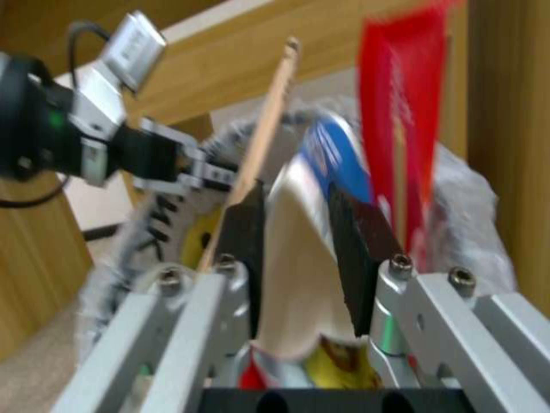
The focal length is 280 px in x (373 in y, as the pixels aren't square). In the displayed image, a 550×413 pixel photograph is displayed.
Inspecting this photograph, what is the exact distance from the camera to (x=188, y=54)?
437 mm

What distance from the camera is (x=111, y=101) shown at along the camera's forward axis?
7.29 inches

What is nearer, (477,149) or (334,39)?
(334,39)

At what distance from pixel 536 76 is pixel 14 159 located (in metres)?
0.526

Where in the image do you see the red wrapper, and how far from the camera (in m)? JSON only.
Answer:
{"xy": [401, 115], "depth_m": 0.120}

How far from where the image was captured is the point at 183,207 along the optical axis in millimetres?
216

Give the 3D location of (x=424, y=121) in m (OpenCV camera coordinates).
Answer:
(0.065, -0.027, 0.119)

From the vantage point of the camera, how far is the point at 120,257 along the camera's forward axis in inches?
7.18

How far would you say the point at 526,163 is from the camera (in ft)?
1.268

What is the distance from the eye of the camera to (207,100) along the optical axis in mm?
448

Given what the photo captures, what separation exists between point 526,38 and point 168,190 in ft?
1.517

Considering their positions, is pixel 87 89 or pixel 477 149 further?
pixel 477 149

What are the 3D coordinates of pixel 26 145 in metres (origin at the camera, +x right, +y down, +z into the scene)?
(-0.150, -0.027, 0.166)

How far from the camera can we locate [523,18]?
362 millimetres

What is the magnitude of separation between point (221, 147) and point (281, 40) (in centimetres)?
21.4

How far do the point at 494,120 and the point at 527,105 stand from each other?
0.343ft

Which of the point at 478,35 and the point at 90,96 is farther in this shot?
the point at 478,35

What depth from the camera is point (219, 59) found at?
1.388 ft
